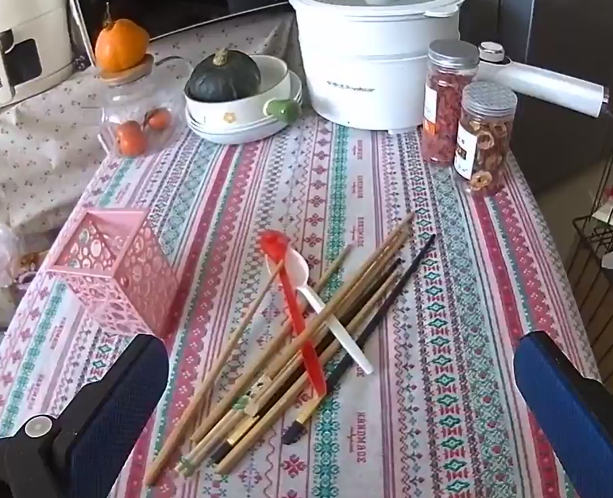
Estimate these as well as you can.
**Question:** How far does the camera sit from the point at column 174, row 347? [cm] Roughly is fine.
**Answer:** Close to 36 cm.

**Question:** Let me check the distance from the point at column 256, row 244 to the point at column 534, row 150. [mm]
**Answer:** My estimate is 577 mm.

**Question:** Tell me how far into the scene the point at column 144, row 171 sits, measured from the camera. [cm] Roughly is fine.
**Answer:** 54 cm.

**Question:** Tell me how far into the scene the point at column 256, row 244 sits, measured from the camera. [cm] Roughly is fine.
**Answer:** I'd estimate 43 cm.

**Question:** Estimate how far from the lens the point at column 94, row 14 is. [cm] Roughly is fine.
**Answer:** I'd estimate 53 cm.

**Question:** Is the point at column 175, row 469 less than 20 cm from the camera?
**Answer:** nope

